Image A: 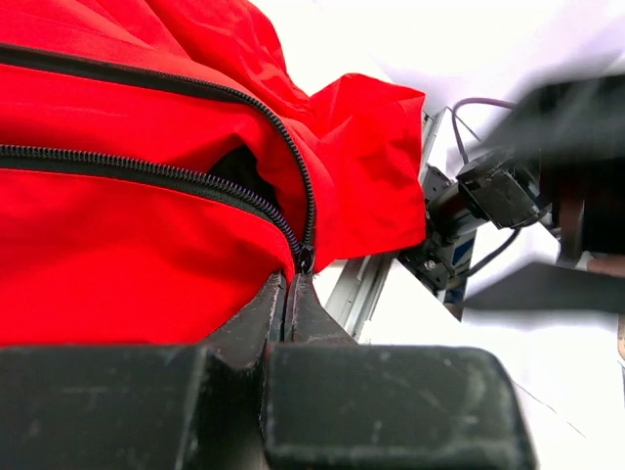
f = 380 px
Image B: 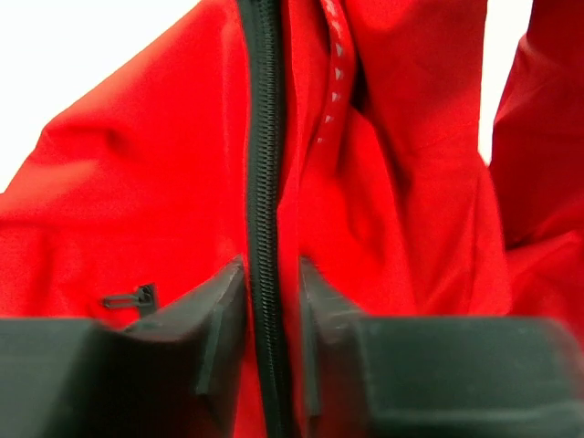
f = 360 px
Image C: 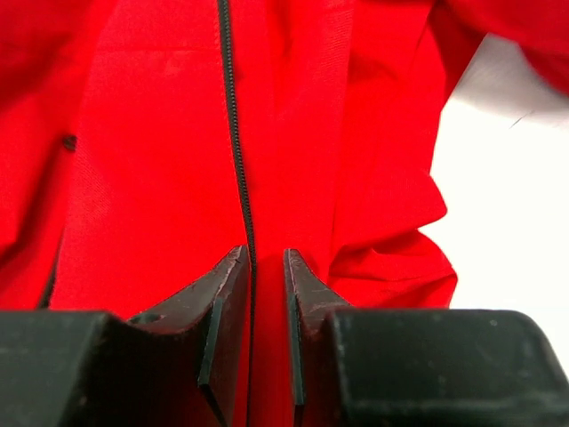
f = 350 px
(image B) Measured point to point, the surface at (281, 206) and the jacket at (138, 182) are 14 cm apart.
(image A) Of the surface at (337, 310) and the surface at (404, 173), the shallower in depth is the surface at (337, 310).
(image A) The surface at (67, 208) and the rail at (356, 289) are 29 cm apart.
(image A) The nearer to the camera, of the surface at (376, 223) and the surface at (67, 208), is the surface at (67, 208).
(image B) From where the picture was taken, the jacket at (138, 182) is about 22 cm away.
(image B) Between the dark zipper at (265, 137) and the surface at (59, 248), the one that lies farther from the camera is the surface at (59, 248).
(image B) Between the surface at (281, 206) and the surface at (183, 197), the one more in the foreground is the surface at (281, 206).
